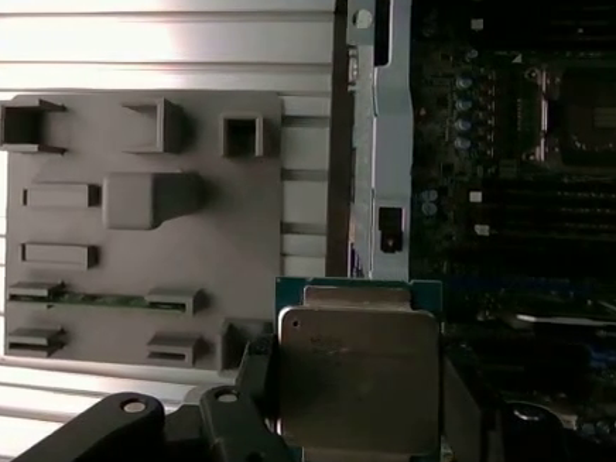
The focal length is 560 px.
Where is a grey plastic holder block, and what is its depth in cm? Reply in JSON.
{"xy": [154, 267], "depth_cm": 42.1}
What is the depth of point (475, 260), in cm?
37.5
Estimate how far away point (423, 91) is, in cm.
38.4
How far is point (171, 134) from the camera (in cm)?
40.1
